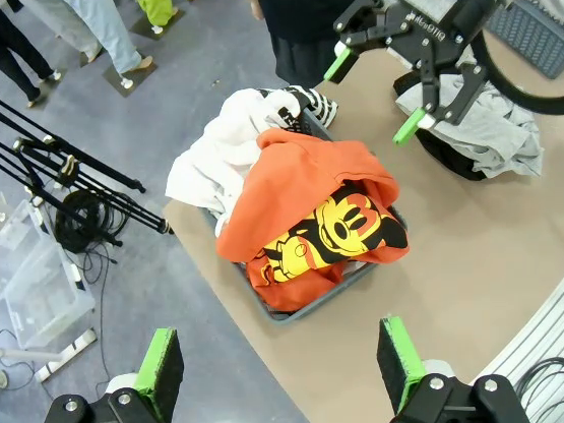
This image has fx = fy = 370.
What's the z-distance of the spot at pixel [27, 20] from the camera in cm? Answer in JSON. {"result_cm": 285}
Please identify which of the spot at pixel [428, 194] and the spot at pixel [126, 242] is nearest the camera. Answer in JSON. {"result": "spot at pixel [428, 194]"}
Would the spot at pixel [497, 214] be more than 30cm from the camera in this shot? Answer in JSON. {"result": true}
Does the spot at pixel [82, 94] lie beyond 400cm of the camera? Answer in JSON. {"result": false}
